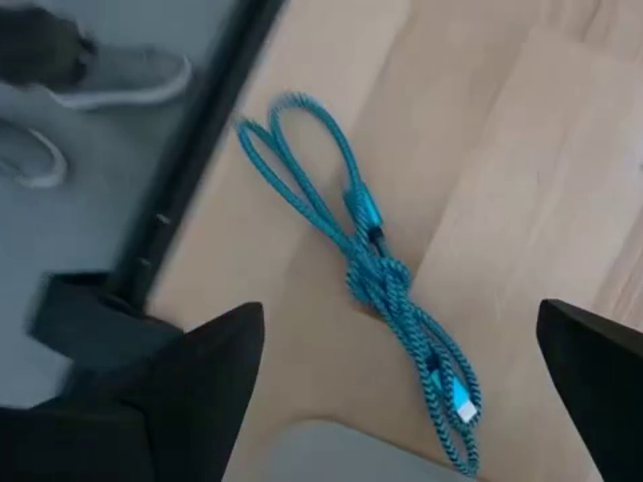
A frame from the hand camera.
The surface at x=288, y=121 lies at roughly 0.171m from the camera.
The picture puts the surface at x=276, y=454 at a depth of 0.170m.
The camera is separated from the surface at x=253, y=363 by 0.099m.
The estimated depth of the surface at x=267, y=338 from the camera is 0.171m.
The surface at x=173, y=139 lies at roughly 0.180m from the camera.
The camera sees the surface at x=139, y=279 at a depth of 0.178m.
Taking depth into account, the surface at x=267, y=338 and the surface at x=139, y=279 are 0.056m apart.
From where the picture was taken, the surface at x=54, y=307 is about 0.176m away.
